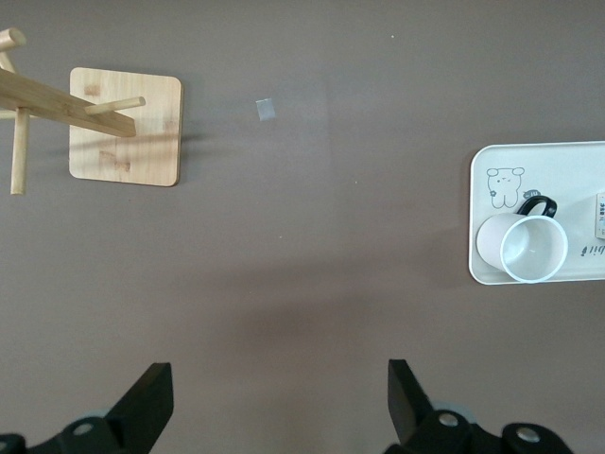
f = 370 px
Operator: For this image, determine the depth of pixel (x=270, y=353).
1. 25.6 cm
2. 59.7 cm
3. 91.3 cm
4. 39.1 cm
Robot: 2. 59.7 cm
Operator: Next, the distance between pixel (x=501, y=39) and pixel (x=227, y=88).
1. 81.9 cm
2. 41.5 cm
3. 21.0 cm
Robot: 2. 41.5 cm
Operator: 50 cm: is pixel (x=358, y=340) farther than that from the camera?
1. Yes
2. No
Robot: 1. Yes
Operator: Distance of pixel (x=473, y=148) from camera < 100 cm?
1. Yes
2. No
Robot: 1. Yes
